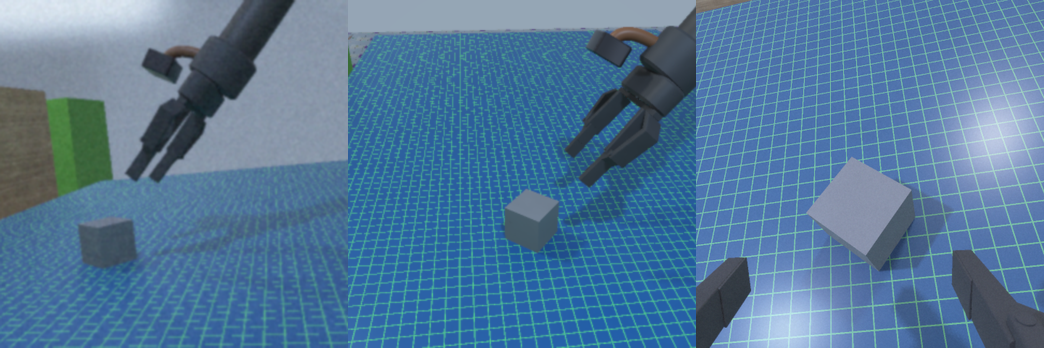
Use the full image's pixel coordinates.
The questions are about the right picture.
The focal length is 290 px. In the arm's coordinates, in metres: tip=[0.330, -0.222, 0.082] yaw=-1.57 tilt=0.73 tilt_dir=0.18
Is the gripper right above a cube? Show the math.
Cube: pixel (865, 212)
Going straight down, the gripper lands at: (883, 297)
Error right in the picture ≈ -0.002 m
Error up in the picture ≈ 0.043 m
Picture right, in the arm's axes = (cos(yaw), sin(yaw)) = (cos(-1.57), sin(-1.57)) = (0.001, -1.000)
Picture up, in the arm's axes = (-sin(yaw), cos(yaw)) = (1.000, 0.001)
Move = error right × picture right + error up × picture up = -0.002 × (0.001, -1.000) + 0.043 × (1.000, 0.001) = (0.043, 0.002) m
New position = tip + move = (0.330, -0.222) + (0.043, 0.002) = (0.373, -0.220) m
Length of the move = √(0.043² + 0.002²) = 0.043 m
Lined up (within 0.02 m)? 0.043 ≥ 0.02, so no
